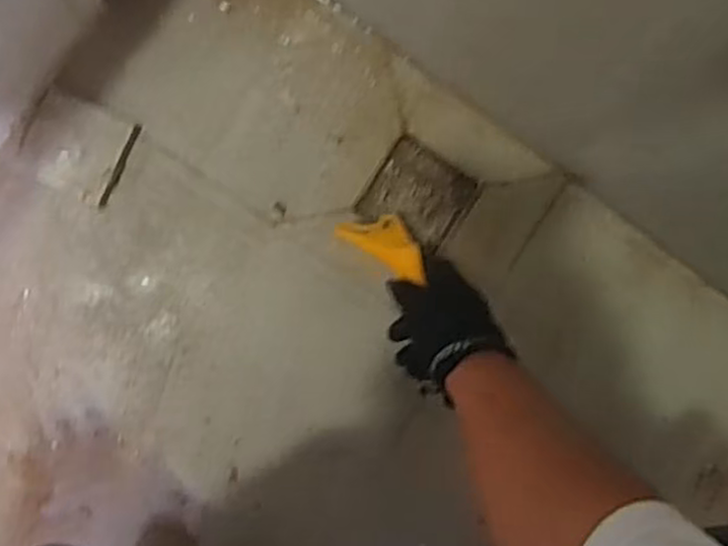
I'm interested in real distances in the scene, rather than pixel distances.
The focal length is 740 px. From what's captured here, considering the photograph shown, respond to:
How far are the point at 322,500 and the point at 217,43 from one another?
454 millimetres

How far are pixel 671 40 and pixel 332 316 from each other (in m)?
0.402

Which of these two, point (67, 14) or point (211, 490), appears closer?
point (67, 14)

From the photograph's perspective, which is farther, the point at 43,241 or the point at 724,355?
the point at 724,355

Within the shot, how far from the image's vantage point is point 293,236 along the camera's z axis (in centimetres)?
71.6

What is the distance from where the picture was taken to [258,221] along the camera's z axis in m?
0.713

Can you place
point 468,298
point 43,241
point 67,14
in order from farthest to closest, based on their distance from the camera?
point 43,241
point 67,14
point 468,298

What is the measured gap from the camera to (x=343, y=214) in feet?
2.390

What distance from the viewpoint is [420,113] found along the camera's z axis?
740mm

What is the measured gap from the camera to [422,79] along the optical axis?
0.740 metres

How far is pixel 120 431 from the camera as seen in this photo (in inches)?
27.64

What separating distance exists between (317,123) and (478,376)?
351 millimetres

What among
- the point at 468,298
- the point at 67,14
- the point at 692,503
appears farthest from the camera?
the point at 692,503

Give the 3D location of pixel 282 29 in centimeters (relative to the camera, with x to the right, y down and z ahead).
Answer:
(-7.8, -23.3, 70.6)

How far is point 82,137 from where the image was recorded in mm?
670

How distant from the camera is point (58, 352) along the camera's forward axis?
0.692m

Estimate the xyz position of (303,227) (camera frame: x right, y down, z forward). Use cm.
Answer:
(-5.9, -4.5, 71.8)

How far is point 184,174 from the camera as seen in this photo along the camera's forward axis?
2.321 feet

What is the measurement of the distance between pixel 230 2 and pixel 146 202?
206 mm

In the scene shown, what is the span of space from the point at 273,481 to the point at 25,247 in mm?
321

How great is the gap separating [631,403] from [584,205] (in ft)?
0.691

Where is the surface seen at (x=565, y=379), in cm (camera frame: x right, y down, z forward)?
(20.6, 11.0, 75.6)

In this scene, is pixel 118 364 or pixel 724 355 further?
pixel 724 355
